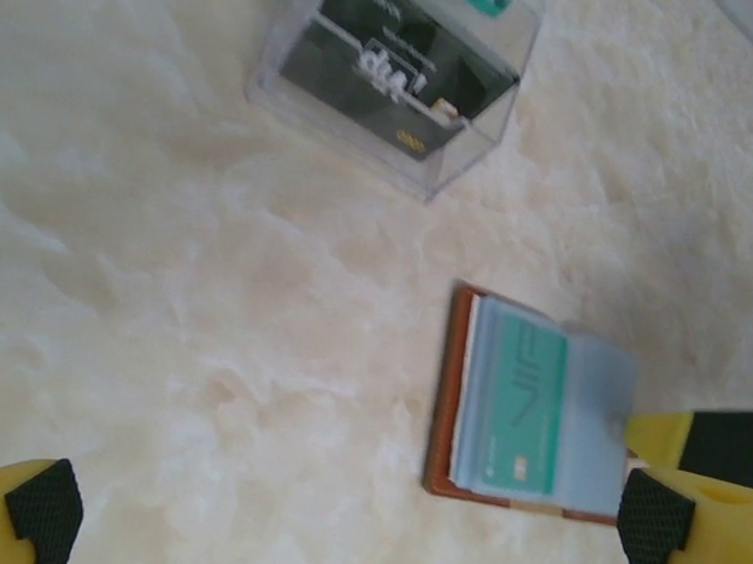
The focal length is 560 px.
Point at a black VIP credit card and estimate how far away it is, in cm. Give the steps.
Position in the image: (380, 53)
Endpoints: (356, 121), (432, 19)
Apparent size = √((432 − 356)² + (121 − 19)²) = 127 px
True size ≈ 5.6 cm
Depth = focal length × true size / apparent size = 560 × 5.6 / 127 = 24.7 cm
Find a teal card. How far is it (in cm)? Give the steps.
Position in the image: (519, 442)
Endpoints: (511, 490), (537, 324)
Apparent size = √((537 − 511)² + (490 − 324)²) = 168 px
True size ≈ 8.8 cm
Depth = focal length × true size / apparent size = 560 × 8.8 / 168 = 29.3 cm
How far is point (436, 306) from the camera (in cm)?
28.0
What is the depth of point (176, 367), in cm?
20.7
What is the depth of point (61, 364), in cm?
18.6
